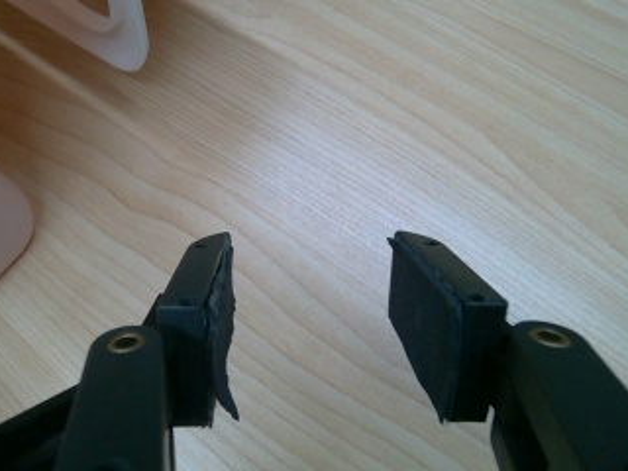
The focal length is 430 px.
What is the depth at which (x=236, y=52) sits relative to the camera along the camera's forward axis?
21.8 centimetres

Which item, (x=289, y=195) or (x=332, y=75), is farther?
(x=332, y=75)

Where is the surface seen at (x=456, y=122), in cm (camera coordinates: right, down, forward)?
(6.6, -5.3, 20.7)

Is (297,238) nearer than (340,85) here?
Yes

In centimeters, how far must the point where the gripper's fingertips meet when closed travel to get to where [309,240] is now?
7.1

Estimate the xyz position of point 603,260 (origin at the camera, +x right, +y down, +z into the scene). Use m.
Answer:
(0.119, 0.010, 0.185)

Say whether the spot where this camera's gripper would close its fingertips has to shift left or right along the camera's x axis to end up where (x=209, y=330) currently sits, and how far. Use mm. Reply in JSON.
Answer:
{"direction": "left", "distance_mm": 17}

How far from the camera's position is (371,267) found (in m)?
0.18

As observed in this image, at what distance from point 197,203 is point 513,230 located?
13.7 cm

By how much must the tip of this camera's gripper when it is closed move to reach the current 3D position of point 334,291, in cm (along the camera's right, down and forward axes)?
(0.9, 1.6, 6.4)

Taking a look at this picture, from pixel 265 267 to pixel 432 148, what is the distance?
3.73 inches

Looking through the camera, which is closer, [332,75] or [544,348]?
[544,348]

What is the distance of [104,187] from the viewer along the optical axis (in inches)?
7.45

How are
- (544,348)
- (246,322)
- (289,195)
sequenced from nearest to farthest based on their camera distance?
1. (544,348)
2. (246,322)
3. (289,195)

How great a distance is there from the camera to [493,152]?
20.2 centimetres

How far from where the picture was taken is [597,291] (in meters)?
0.18

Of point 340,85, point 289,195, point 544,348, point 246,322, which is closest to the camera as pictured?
point 544,348

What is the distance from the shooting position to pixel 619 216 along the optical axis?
0.19 metres

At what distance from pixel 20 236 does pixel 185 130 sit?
0.09 metres

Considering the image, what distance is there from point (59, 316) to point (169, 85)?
0.12 m

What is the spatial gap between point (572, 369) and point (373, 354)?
0.359 ft

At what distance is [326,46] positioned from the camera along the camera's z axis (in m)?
0.22

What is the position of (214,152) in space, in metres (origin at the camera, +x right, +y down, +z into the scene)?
(-0.047, -0.039, 0.197)

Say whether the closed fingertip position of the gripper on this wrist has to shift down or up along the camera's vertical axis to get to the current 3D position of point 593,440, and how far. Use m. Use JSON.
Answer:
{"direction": "down", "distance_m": 0.017}

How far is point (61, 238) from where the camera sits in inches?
7.09

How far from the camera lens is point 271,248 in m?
0.18

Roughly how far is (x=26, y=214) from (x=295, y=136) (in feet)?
0.41
